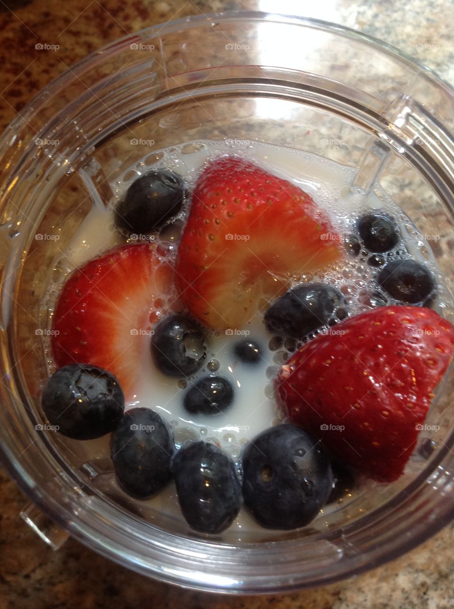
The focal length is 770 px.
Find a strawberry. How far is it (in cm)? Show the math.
Pixel: (247, 241)
Opposite edges: (192, 313), (291, 183)
Apparent size = sqrt((291 - 192)^2 + (313 - 183)^2) = 163 px
Real size: about 2.9 cm
Distance from the camera = focal length * real size / apparent size = 770 * 2.9 / 163 = 13.7 cm
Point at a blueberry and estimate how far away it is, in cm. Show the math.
Pixel: (285, 477)
Opposite edges: (285, 424), (285, 528)
Apparent size = 528 - 424 = 104 px
Real size: about 1.7 cm
Distance from the camera = focal length * real size / apparent size = 770 * 1.7 / 104 = 12.6 cm
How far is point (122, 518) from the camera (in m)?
0.128
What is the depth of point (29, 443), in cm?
12.8
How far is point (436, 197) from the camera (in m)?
0.148
